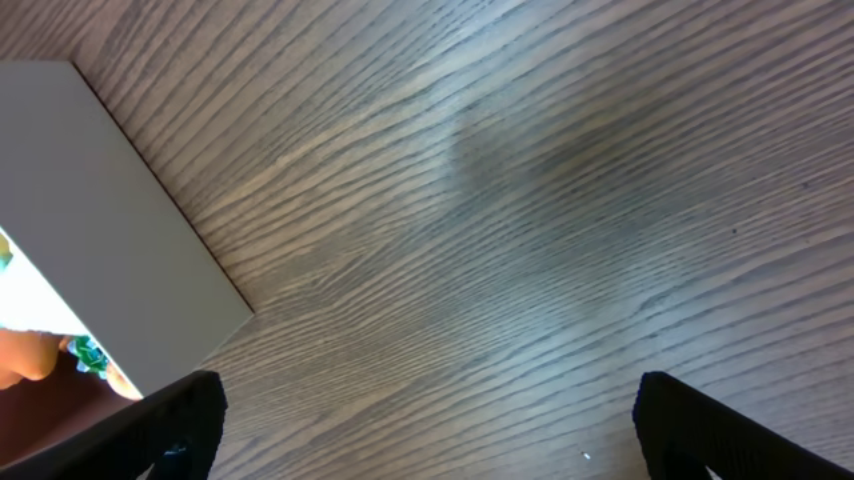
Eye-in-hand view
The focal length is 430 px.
To be level with the container at (120, 240), the gripper must still advance 13.9 cm.
The lateral offset of the container at (120, 240) from the gripper fingertips is 16.5 cm to the left.
